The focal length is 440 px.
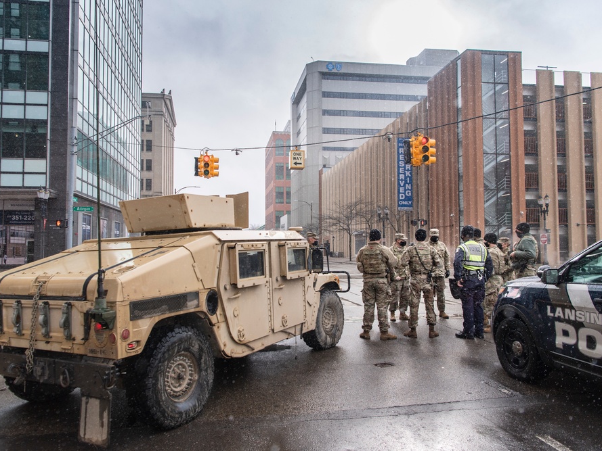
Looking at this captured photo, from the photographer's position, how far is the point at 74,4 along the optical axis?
2578 cm

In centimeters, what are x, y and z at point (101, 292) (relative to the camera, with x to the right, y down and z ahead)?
(-154, 52, 339)

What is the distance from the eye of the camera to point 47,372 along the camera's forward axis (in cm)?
361

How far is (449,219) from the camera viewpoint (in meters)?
32.5

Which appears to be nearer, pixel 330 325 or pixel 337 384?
pixel 337 384

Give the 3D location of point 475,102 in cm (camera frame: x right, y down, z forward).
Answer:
(1198, -849, 3091)

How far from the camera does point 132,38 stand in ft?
134

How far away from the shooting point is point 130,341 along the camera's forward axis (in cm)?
352

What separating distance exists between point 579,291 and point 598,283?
18 cm

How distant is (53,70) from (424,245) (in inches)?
1018

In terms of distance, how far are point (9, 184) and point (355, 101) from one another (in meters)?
60.7

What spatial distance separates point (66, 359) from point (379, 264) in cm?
502

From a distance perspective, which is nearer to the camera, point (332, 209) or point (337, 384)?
point (337, 384)

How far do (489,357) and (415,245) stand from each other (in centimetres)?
223

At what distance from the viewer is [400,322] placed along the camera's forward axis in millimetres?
9340

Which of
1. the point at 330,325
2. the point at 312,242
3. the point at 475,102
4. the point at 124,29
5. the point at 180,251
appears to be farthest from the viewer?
the point at 124,29

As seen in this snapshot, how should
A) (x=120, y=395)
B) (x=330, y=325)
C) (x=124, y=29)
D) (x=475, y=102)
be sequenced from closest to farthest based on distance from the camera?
(x=120, y=395)
(x=330, y=325)
(x=475, y=102)
(x=124, y=29)

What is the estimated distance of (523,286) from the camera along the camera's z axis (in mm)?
5212

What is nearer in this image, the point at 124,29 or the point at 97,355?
the point at 97,355

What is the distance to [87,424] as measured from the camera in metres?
3.35

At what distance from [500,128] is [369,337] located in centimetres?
2822

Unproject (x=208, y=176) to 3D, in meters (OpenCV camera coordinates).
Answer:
(-4.00, -2.14, 19.15)

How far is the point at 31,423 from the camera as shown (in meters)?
4.08
